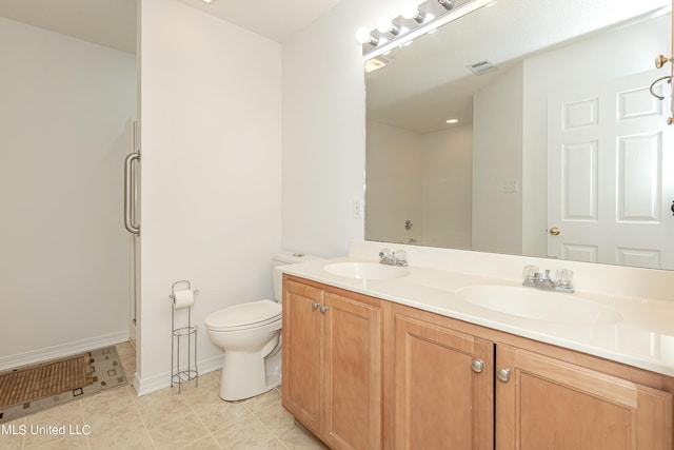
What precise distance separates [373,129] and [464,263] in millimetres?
974

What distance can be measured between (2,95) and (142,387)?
234cm

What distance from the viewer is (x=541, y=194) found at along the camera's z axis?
1247 mm

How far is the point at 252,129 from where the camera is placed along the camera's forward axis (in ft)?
8.02

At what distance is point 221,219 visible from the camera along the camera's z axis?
2.30 meters

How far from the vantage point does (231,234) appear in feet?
7.72

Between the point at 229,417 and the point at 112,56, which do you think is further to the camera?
the point at 112,56

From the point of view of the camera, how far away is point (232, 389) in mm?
1857

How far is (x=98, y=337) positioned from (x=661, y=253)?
11.9 feet

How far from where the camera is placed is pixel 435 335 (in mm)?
967

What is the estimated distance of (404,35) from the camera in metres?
1.73

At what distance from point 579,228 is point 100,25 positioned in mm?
3326

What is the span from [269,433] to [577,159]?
187 cm

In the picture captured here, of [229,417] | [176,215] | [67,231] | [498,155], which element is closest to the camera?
[498,155]

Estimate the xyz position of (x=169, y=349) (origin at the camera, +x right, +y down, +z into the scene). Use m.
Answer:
(-1.12, 0.83, 2.05)

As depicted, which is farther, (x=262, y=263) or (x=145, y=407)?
(x=262, y=263)

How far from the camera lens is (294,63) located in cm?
246

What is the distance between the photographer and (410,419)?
1.04 metres

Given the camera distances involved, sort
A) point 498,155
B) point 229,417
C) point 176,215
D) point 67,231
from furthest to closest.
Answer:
point 67,231
point 176,215
point 229,417
point 498,155

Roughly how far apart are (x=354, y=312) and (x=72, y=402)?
189 centimetres

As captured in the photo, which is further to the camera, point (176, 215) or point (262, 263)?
point (262, 263)

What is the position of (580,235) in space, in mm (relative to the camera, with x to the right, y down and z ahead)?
(911, 39, 1153)

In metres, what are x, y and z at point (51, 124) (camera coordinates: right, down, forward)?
(-2.26, -0.79, 2.44)
